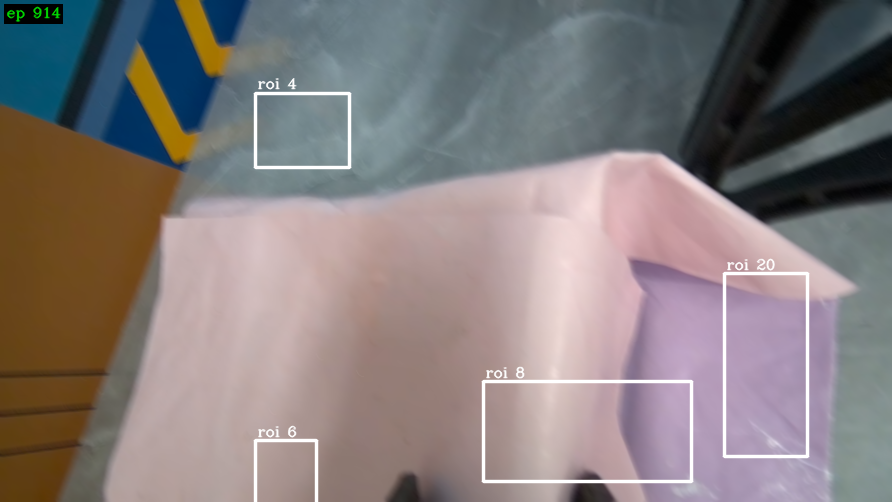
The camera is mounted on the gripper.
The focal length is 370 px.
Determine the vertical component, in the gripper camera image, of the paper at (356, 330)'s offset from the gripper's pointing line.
2.5 cm up
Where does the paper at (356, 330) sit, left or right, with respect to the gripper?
left
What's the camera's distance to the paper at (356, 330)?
11.3 cm
